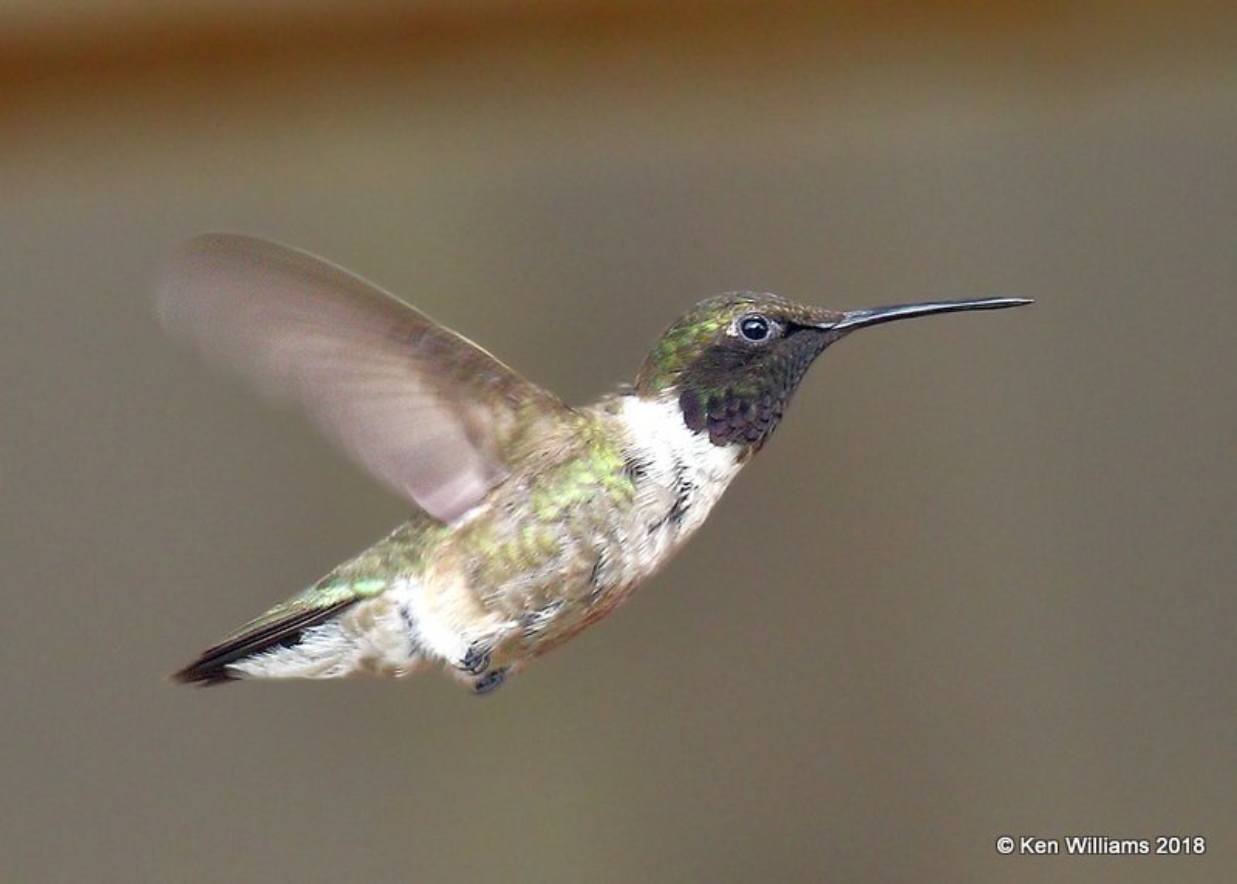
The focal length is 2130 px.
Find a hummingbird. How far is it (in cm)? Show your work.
Location: (484, 456)
Edges: (175, 333), (1029, 302)
Size in the image = sqrt((1029 - 175)^2 + (333 - 302)^2) = 855 px
Physical size ≈ 7.9 cm
Depth = focal length * physical size / size in the image = 2130 * 7.9 / 855 = 19.7 cm
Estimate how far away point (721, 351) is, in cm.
19.9
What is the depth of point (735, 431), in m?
0.198
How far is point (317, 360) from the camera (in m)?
0.190
